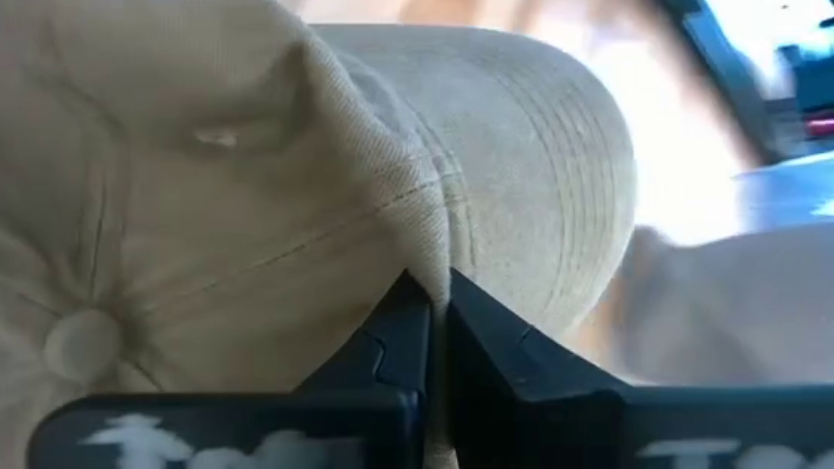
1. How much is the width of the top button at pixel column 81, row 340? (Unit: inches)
About 0.8 inches
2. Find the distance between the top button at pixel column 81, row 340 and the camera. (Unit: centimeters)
About 13.6 centimeters
